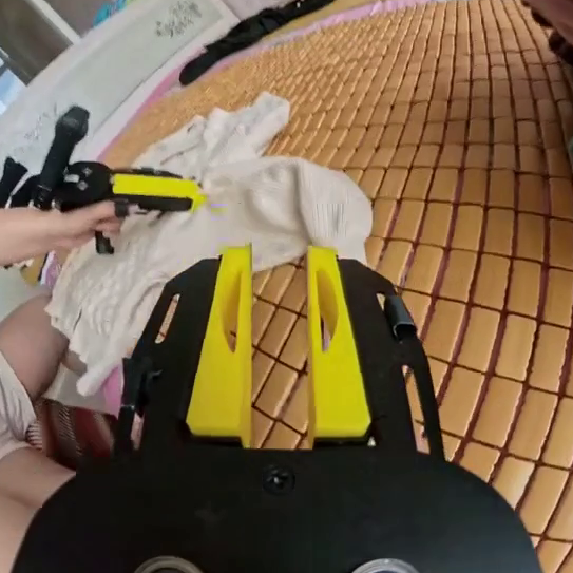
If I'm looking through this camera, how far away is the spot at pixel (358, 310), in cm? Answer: about 8.9 cm
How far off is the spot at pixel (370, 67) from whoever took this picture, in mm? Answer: about 359 mm
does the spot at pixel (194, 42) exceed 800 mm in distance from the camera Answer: yes
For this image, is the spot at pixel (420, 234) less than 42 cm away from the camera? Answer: yes
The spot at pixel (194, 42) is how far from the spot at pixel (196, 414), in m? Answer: about 1.936 m
